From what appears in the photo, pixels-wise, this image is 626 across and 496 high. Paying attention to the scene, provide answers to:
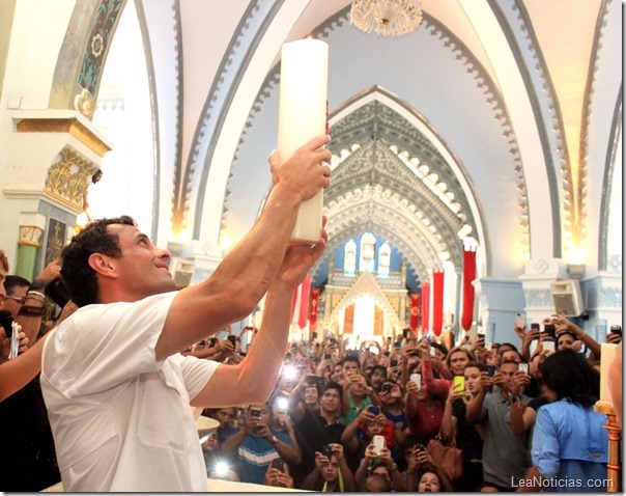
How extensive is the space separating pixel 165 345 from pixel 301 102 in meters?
0.51

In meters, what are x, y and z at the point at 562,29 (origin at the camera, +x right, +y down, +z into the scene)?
(3.27, -2.86, 8.25)

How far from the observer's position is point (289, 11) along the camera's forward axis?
27.3 ft

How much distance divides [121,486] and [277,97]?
995 cm

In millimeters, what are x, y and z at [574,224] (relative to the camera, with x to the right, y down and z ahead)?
(3548, -316, 8531)

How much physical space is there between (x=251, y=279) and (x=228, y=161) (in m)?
7.83

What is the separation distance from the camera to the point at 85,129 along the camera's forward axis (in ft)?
13.9

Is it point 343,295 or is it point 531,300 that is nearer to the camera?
point 531,300

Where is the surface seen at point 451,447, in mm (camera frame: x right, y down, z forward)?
(794, 1144, 3609)

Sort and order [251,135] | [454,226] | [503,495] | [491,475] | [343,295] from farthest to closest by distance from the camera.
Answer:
[343,295] → [454,226] → [251,135] → [491,475] → [503,495]

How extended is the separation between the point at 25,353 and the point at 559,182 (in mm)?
8205

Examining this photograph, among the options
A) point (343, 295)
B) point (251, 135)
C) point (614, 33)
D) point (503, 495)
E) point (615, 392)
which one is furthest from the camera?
point (343, 295)

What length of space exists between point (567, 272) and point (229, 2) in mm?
5762

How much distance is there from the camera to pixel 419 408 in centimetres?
405

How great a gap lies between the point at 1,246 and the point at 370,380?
10.4 feet

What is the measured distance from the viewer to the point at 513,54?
8.34m

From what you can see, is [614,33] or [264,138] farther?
[264,138]

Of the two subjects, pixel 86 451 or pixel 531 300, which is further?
pixel 531 300

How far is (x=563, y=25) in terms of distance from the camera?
26.9 ft

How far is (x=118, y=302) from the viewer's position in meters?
1.32

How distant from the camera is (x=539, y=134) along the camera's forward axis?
28.1 ft

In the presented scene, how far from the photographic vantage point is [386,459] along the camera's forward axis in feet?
11.0

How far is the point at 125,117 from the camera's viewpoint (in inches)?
358
